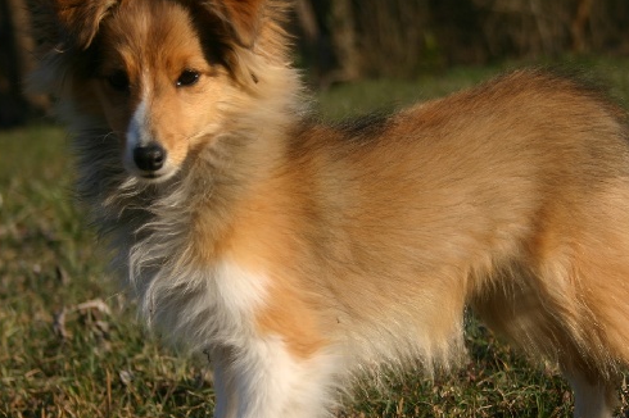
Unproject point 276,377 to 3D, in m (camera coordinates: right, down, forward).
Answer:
(-0.12, 0.52, 3.00)

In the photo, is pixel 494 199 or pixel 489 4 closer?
pixel 494 199

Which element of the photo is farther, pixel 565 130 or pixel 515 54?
pixel 515 54

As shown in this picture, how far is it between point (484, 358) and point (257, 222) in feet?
5.19

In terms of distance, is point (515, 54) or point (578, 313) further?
point (515, 54)

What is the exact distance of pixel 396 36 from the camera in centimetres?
2080

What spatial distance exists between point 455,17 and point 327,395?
19.1 meters

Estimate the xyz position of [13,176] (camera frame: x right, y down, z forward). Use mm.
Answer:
(-3255, -353, 10604)

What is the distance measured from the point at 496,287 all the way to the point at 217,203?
3.74 feet

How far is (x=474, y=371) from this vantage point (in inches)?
163

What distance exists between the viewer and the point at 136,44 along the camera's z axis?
3173 mm

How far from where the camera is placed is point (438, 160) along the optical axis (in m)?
3.43

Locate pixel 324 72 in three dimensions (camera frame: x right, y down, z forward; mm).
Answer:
(192, -2731, 19755)

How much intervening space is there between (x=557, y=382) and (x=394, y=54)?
17.1m

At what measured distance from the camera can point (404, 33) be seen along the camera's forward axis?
68.9 ft

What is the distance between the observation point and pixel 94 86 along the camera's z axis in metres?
3.34

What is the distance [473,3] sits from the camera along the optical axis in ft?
67.4

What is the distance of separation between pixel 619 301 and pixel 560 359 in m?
0.40

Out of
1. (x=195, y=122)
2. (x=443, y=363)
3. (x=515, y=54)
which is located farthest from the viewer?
(x=515, y=54)

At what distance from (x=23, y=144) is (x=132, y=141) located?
11992 millimetres

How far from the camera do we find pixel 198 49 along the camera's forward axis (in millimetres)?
3258

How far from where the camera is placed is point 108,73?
324 cm

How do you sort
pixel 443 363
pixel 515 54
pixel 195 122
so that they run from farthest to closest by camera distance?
1. pixel 515 54
2. pixel 443 363
3. pixel 195 122
